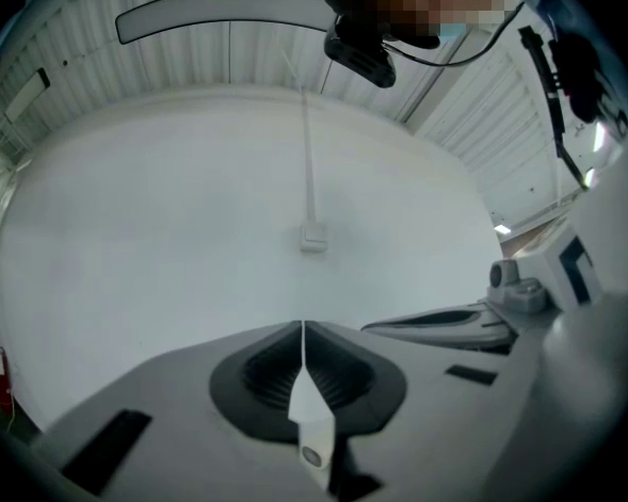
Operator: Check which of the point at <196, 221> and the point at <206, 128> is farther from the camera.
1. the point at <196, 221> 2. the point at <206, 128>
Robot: 2
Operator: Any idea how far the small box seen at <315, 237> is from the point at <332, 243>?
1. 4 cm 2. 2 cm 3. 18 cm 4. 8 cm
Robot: 4
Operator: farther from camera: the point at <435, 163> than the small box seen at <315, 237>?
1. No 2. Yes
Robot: 2
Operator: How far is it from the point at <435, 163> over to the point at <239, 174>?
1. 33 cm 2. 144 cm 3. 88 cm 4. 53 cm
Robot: 2
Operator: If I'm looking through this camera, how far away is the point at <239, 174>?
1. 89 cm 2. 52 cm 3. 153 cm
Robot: 2
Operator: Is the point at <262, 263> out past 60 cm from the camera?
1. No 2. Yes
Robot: 1
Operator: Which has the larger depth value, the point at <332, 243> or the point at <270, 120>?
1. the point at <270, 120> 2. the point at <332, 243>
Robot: 1
